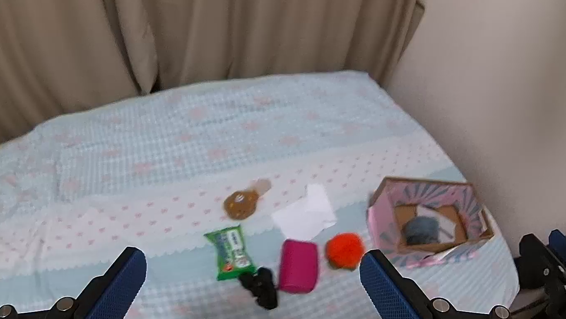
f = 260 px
[request] With the origin at the orange pompom and x increasing to the left in the image, is the green packet at (231, 253)'s x coordinate positive or negative? Format: JSON
[reply] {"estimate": "positive"}
[request] To keep a tool well away from the green packet at (231, 253), on which side of the orange pompom should it wait, left or right in the image? Format: JSON
[reply] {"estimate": "right"}
